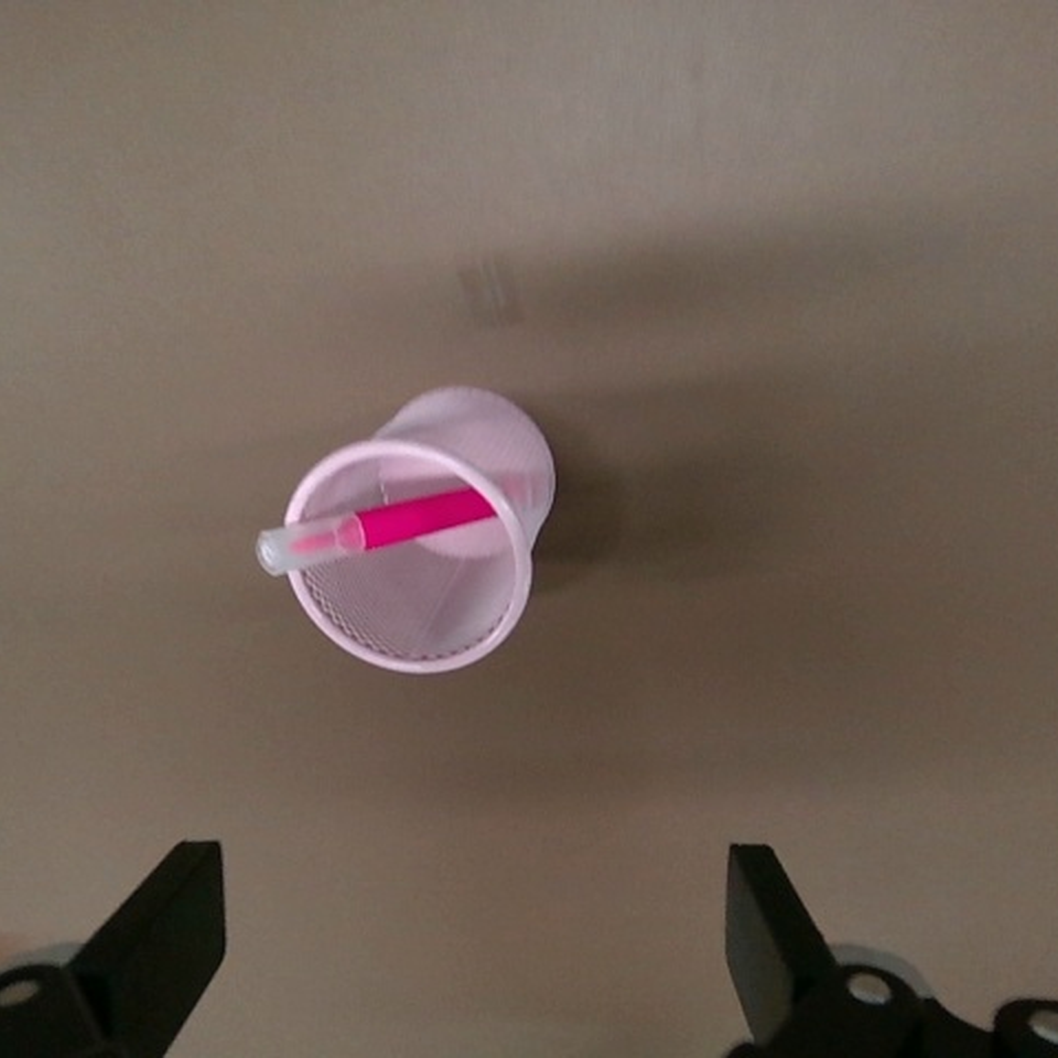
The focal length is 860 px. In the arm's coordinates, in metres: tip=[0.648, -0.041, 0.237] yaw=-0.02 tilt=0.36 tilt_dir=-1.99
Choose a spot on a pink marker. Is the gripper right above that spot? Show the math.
Pink marker: at (298, 545)
Going straight down, the gripper lands at: (587, 460)
Gap right in the image ~ -0.087 m
Gap up in the image ~ 0.006 m, ignoring height (the point only appears below the landing spot because of the viewpoint)
Image right, in the arm's axes = (cos(yaw), sin(yaw)) = (cos(-0.02), sin(-0.02)) = (1.000, -0.020)
Image up, in the arm's axes = (-sin(yaw), cos(yaw)) = (0.020, 1.000)
Move = gap right * image right + gap up * image up = -0.087 * (1.000, -0.020) + 0.006 * (0.020, 1.000) = (-0.087, 0.008) m
New position = tip + move = (0.648, -0.041) + (-0.087, 0.008) = (0.561, -0.033) m
Distance to move = sqrt((-0.087)**2 + 0.008**2) = 0.087 m
Lined up (within 0.02 m)? 0.087 >= 0.02, so no
